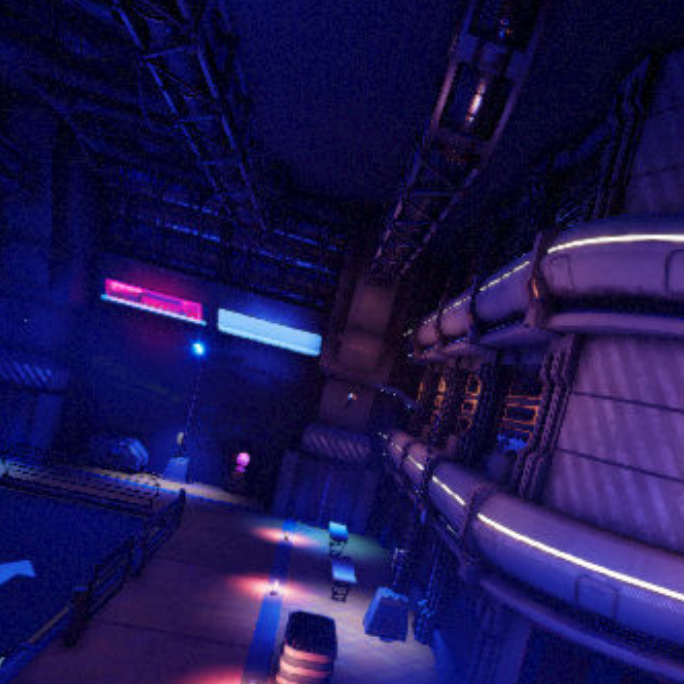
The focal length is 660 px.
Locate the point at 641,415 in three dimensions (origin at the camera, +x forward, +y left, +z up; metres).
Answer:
(9.49, -4.57, -1.11)

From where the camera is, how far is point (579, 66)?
1301 cm

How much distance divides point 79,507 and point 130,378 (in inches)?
363

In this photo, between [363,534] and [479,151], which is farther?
[363,534]

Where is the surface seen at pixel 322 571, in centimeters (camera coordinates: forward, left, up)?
(2026, 61, -735)

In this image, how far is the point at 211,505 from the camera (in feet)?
86.6

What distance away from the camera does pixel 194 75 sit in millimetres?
12334

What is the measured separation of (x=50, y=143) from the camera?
2607cm

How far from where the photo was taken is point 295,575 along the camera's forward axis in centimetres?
1922

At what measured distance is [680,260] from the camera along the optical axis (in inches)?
347

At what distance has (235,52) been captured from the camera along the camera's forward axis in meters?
13.3

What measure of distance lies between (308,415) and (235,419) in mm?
3257

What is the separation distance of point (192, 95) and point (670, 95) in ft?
26.4

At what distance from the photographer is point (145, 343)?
1225 inches

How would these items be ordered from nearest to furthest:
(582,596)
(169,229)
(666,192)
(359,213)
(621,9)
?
(582,596), (666,192), (621,9), (359,213), (169,229)

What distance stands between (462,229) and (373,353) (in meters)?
5.96

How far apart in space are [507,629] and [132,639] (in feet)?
24.1

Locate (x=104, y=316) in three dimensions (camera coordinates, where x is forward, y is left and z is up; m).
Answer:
(31.14, 10.13, 0.75)

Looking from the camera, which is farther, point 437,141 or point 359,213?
point 359,213

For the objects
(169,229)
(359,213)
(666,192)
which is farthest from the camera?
(169,229)

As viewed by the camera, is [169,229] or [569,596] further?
[169,229]

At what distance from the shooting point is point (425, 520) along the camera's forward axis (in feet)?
52.1

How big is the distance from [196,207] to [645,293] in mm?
22118
